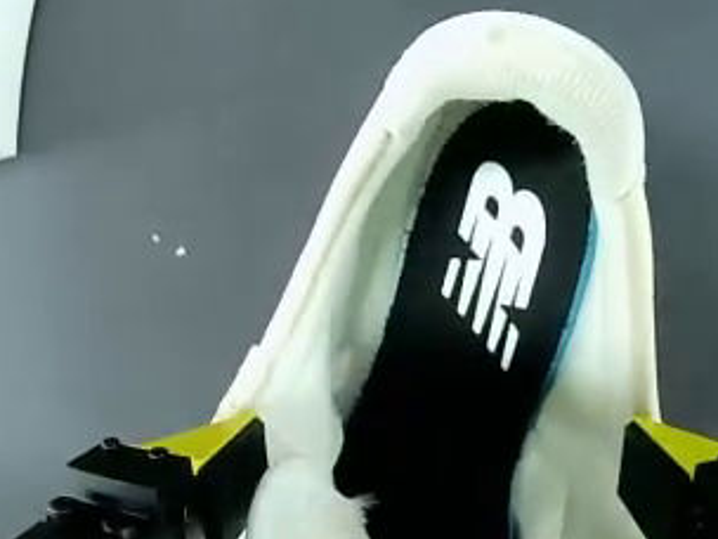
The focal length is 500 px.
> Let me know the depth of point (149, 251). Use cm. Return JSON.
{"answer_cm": 21.4}
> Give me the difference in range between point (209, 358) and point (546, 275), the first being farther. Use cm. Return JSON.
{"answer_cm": 7.5}
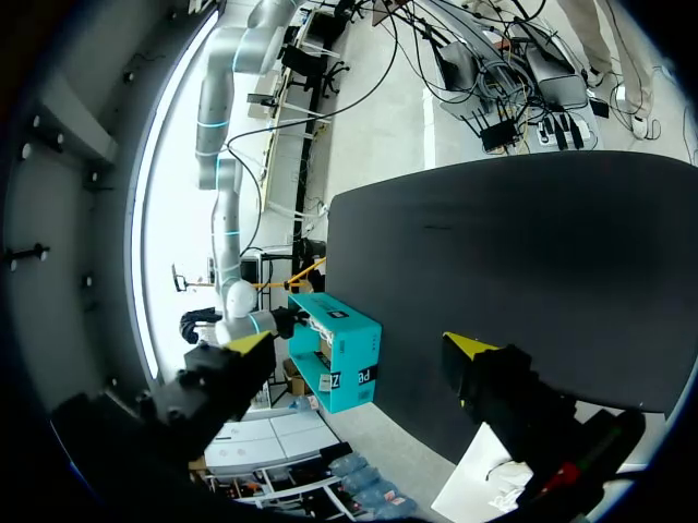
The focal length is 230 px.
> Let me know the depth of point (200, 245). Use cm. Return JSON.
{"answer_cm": 264.6}
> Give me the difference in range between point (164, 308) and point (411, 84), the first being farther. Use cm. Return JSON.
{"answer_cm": 84.6}
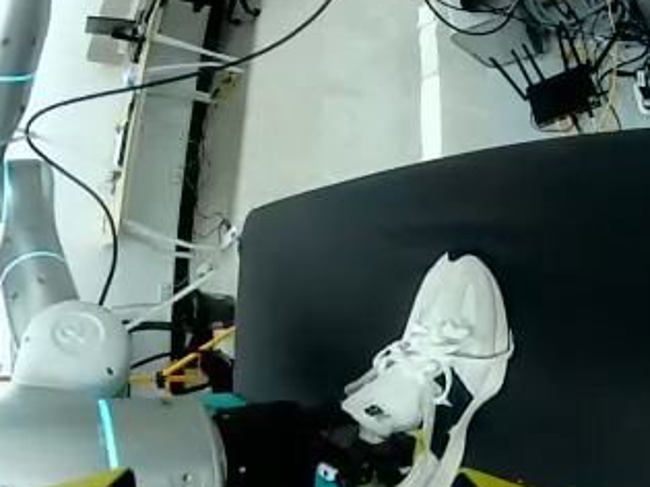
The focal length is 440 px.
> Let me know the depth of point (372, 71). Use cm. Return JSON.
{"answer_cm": 189.1}
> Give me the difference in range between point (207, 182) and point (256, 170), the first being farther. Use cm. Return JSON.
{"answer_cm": 68.5}
